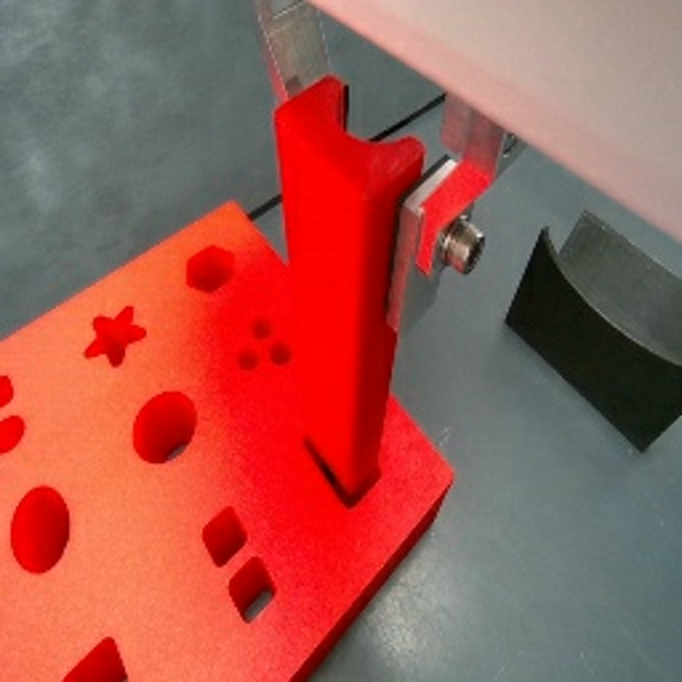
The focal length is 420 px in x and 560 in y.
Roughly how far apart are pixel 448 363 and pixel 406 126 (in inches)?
9.83

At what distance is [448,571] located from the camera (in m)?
0.255

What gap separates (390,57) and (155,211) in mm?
283

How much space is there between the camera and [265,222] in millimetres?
395

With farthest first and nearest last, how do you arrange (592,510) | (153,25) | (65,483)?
1. (153,25)
2. (592,510)
3. (65,483)

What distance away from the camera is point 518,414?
0.307 m

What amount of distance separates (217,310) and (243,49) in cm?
20.9

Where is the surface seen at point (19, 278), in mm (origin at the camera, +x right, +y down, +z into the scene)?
(-232, -36, 305)

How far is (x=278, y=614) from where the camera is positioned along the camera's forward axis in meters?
0.196

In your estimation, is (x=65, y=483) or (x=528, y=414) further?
(x=528, y=414)

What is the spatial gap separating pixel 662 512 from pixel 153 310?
0.354m

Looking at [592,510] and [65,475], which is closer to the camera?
[65,475]

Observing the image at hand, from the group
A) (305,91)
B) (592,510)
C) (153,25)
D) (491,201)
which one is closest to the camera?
(305,91)

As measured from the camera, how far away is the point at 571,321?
0.298 meters

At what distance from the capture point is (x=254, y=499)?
221 millimetres

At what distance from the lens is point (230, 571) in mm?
204

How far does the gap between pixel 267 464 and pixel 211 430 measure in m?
0.037

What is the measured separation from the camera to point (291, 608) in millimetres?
197

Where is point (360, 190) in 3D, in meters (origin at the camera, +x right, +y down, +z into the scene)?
(0.007, -0.028, 0.103)

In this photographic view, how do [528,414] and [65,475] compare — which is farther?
[528,414]

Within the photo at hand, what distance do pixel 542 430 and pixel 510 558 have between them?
0.080 meters

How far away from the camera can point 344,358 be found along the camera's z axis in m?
0.153

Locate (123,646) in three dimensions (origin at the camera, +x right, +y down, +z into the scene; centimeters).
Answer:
(-9.5, 10.3, 18.8)
